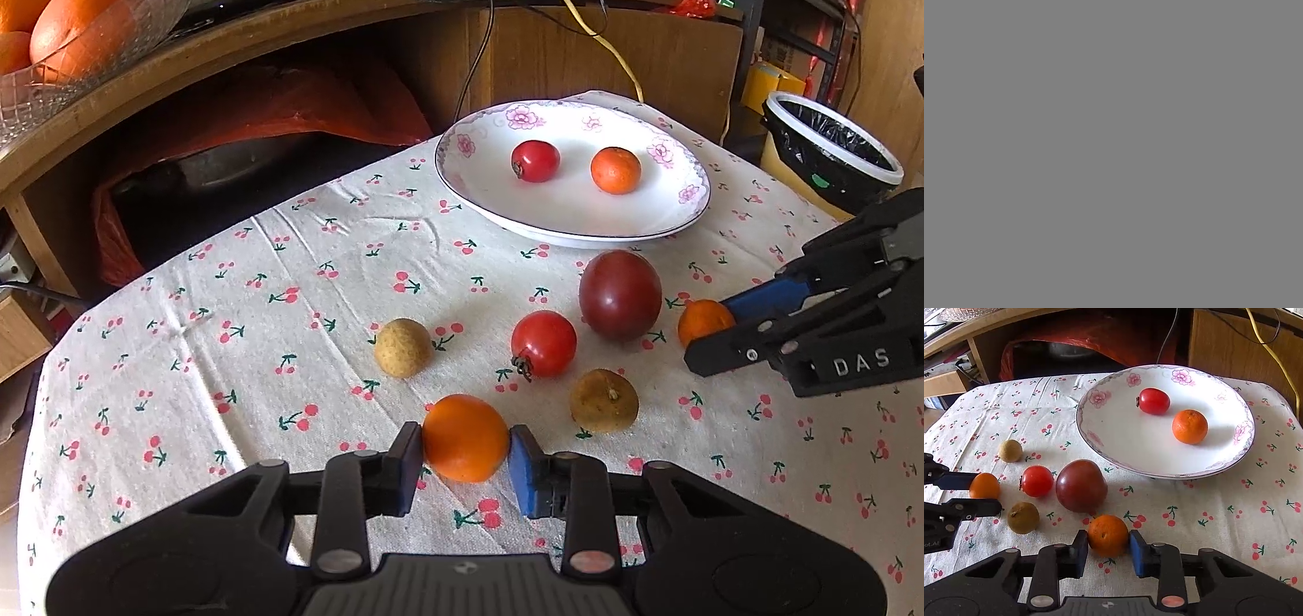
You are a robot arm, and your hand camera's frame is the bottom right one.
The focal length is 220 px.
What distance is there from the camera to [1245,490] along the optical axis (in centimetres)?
17.5

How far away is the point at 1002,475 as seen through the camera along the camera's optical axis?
0.216 m

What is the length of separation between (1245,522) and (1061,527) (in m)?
0.153

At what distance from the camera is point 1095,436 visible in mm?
210

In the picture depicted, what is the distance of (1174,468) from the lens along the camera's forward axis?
190 millimetres

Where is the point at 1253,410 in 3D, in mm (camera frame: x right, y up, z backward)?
(176, 68, -239)

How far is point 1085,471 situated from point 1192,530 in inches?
3.70

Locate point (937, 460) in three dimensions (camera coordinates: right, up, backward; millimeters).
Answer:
(-244, 8, -240)

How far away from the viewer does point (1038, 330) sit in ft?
1.255

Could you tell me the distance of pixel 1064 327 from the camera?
1.208ft

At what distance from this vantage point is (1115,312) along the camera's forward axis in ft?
1.212

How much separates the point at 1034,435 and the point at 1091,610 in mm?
231

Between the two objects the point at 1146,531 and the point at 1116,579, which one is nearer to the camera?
the point at 1116,579

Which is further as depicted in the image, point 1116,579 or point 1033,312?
point 1033,312

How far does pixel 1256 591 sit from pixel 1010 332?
541 millimetres

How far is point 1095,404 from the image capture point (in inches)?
9.50

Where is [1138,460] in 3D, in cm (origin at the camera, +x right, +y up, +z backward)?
(2.3, 0.1, -20.1)

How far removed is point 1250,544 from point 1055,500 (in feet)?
0.556

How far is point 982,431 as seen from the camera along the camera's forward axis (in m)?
0.267

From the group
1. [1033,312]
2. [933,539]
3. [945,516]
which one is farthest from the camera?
[1033,312]

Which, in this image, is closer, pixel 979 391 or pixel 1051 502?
pixel 1051 502

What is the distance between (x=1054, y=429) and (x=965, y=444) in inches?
5.21

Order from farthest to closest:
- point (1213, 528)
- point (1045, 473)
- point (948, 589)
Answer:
point (1045, 473), point (1213, 528), point (948, 589)
